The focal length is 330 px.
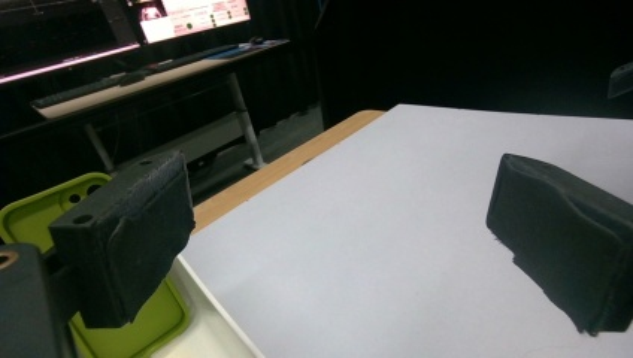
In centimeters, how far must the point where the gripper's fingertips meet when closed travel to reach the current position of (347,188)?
33.0

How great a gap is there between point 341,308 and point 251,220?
0.186 metres

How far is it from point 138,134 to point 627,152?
1976 millimetres

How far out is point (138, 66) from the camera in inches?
62.95

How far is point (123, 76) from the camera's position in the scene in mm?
1373

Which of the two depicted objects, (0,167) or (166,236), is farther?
(0,167)

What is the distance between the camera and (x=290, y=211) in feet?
1.382

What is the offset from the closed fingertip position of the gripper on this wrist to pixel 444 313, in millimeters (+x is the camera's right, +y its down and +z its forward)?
(91, 104, 141)

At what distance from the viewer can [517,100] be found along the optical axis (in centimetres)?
106.4

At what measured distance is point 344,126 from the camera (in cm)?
68.9

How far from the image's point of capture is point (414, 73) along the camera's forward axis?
4.464 feet

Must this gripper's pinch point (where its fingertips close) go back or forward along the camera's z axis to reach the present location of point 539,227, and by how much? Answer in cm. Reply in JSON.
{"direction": "back", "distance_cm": 3.5}

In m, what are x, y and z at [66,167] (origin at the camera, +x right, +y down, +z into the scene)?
(-1.274, -0.060, 1.639)

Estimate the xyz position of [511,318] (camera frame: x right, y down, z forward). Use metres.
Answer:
(0.145, 0.104, 0.239)

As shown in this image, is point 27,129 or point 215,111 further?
point 215,111

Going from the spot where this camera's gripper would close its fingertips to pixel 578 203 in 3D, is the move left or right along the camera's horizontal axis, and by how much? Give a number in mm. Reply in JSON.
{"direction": "right", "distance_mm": 45}

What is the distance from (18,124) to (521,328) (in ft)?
6.848

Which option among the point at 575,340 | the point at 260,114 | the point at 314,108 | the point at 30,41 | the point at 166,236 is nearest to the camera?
the point at 166,236

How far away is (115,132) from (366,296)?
6.022 ft

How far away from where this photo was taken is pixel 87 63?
1367 mm

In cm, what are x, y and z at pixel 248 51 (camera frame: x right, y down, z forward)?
(-29.6, -56.2, 141.7)

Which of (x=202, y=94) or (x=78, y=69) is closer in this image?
(x=78, y=69)

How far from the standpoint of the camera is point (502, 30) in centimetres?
101.1

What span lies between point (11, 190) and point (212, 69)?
119.4cm

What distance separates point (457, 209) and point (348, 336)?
191 millimetres

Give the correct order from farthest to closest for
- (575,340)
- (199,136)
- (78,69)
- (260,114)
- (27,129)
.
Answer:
(260,114), (199,136), (78,69), (27,129), (575,340)

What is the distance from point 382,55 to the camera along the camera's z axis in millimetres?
1451
